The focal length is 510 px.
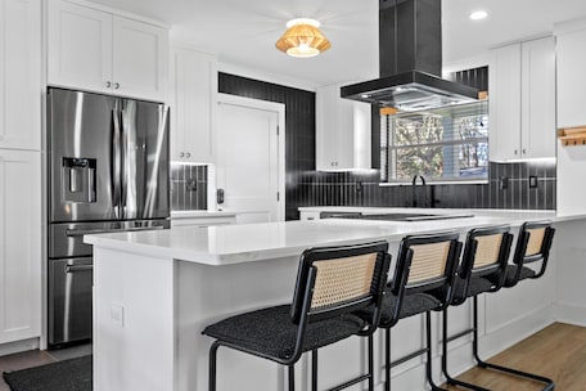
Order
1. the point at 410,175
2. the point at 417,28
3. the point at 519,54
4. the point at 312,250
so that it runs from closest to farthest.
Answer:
the point at 312,250 → the point at 417,28 → the point at 519,54 → the point at 410,175

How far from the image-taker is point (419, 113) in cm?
575

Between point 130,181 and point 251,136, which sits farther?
point 251,136

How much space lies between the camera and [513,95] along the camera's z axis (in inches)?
184

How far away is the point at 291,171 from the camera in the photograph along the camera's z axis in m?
6.37

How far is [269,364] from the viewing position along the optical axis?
1946 mm

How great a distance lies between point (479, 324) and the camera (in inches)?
126

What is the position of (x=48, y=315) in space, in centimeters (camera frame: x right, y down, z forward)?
(-170, 83, 351)

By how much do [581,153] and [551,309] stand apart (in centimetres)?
132

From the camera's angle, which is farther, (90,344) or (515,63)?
(515,63)

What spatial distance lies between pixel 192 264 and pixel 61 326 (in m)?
2.32

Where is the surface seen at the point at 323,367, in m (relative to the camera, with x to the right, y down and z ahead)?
(0.13, 0.73, 2.14)

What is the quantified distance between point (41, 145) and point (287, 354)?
2777 millimetres

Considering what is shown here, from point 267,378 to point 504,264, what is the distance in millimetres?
1391

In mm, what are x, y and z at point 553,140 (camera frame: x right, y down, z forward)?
(2270, -474, 4431)

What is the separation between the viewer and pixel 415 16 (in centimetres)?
317

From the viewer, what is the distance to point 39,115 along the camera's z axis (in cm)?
352

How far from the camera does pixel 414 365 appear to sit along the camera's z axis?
2.64 meters

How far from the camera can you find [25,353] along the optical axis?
11.3 feet

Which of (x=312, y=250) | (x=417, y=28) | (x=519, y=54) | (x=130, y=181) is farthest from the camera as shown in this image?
(x=519, y=54)

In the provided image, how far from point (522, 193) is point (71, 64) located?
4088 millimetres

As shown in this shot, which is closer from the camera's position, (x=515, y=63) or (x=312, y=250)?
(x=312, y=250)

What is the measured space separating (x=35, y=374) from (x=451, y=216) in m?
3.35
